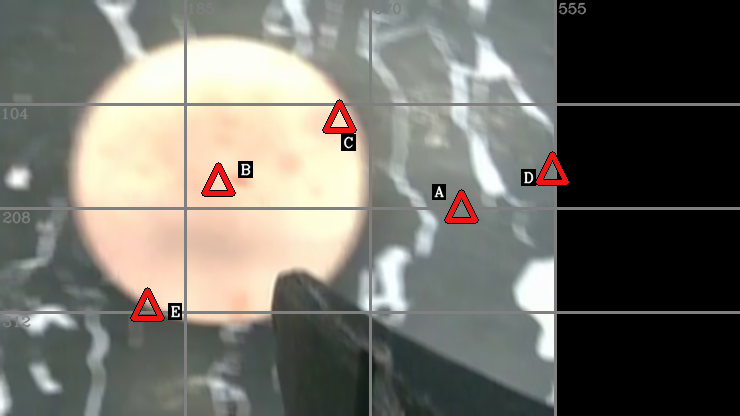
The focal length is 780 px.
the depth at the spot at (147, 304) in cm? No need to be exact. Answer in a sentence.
The spot at (147, 304) sits about 24 cm away.

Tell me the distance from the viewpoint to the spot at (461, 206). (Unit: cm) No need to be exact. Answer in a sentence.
The camera is 25 cm from the spot at (461, 206).

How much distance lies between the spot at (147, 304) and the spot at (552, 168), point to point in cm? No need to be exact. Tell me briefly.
About 13 cm, straight-line.

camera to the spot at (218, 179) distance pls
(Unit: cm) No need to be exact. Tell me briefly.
Estimated at 23 cm.

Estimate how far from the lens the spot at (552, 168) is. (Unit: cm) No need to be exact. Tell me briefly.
Depth: 25 cm.

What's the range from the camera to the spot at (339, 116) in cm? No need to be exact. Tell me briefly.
Around 23 cm.

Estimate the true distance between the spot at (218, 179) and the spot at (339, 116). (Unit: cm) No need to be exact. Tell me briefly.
Straight line: 4 cm.

